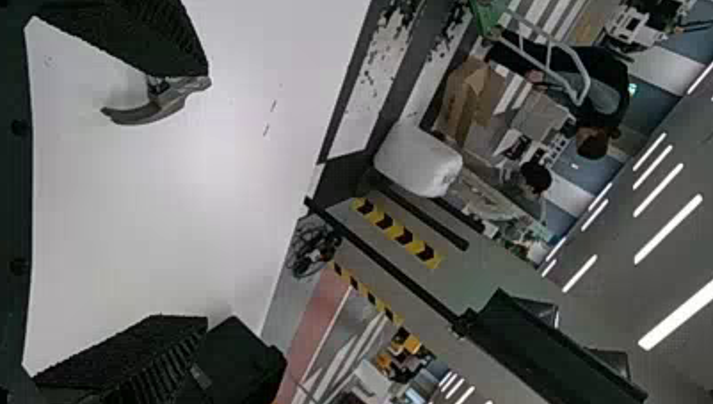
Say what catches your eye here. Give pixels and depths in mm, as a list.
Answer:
- hammer (160, 98): 351 mm

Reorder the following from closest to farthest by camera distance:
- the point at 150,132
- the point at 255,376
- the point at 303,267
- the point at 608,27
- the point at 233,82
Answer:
the point at 150,132 < the point at 233,82 < the point at 255,376 < the point at 303,267 < the point at 608,27

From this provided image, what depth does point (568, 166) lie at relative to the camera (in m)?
12.609

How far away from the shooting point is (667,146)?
28.978 ft

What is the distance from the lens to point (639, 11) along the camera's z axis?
6914 millimetres

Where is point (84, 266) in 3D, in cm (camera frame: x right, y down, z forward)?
(-30.2, 7.1, 42.5)

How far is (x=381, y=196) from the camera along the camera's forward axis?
9.737 feet

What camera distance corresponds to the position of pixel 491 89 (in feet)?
10.168

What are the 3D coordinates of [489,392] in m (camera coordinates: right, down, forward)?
(0.929, 1.327, 2.693)

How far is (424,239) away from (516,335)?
1106 mm

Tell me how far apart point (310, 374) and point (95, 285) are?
217.81 inches

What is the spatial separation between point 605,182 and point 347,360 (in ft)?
33.289

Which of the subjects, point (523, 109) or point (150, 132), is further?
point (523, 109)

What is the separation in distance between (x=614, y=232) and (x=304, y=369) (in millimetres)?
6847

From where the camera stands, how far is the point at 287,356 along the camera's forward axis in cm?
408.5

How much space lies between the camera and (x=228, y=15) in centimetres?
37.8

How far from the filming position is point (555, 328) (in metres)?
1.794

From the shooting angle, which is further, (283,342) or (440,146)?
(283,342)
